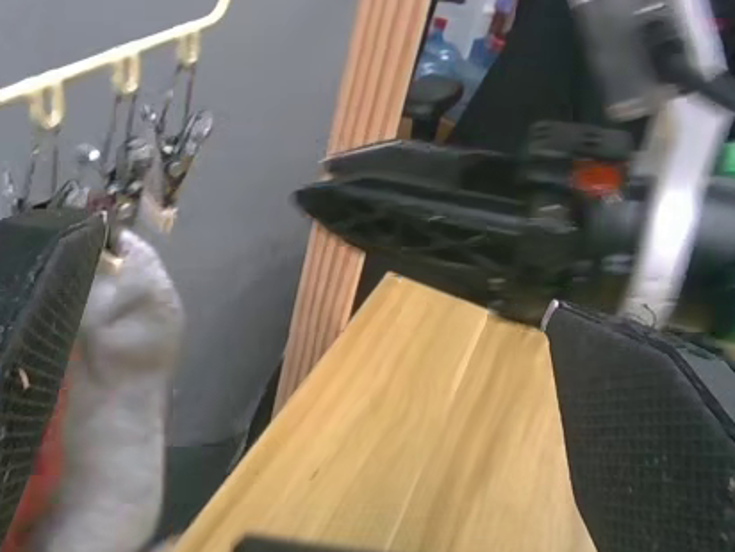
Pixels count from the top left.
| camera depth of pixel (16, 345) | 6 centimeters |
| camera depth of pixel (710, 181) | 20 centimeters |
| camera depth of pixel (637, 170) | 20 centimeters |
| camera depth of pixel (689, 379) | 8 centimeters |
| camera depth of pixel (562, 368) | 11 centimeters |
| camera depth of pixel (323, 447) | 45 centimeters |
